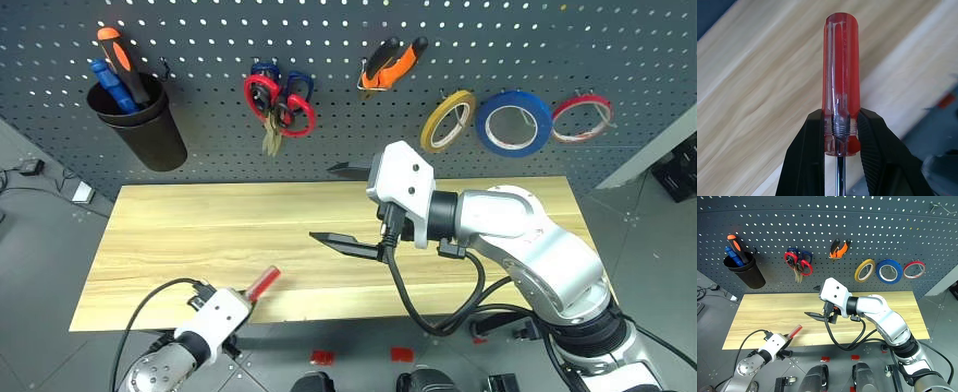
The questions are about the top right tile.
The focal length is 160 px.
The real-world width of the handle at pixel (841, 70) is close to 2 cm.
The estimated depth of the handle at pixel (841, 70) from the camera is 10 cm.
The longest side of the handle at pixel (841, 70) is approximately 9 cm.
